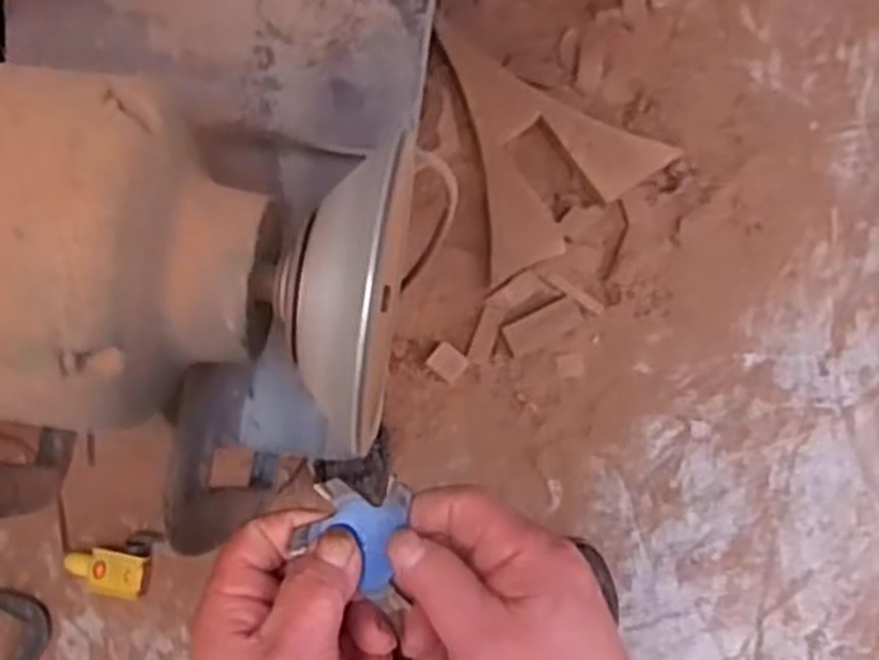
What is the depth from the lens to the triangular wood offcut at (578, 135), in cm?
131.3
